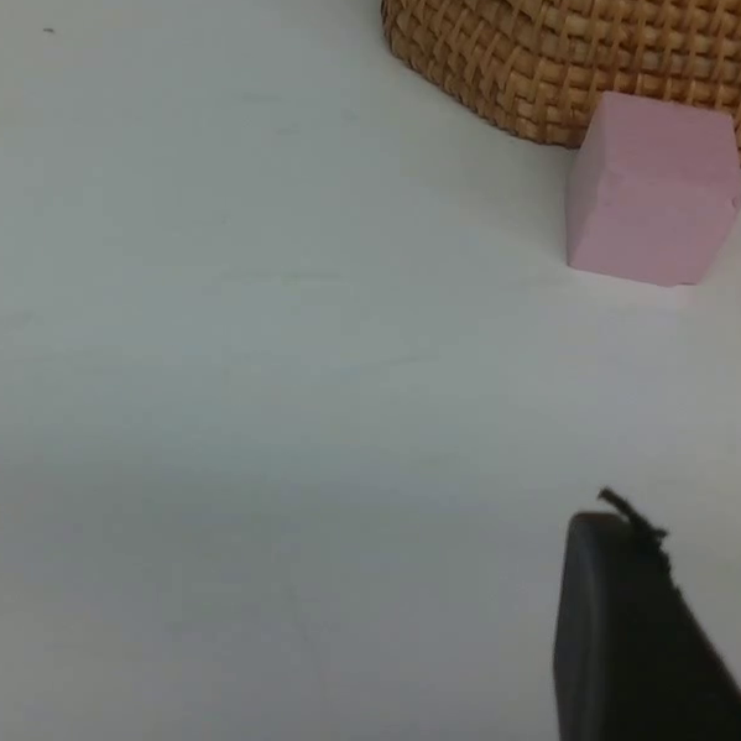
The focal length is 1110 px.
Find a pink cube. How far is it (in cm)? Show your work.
Location: (655, 179)
Endpoints: (638, 279), (672, 103)
Size in the image = √((672 - 638)² + (279 - 103)²) = 179 px
True size ≈ 4.8 cm
Distance from the camera = focal length · true size / size in the image = 1110 · 4.8 / 179 = 29.8 cm
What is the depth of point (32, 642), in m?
0.221
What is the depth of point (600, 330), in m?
0.297
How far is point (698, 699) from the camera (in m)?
0.080
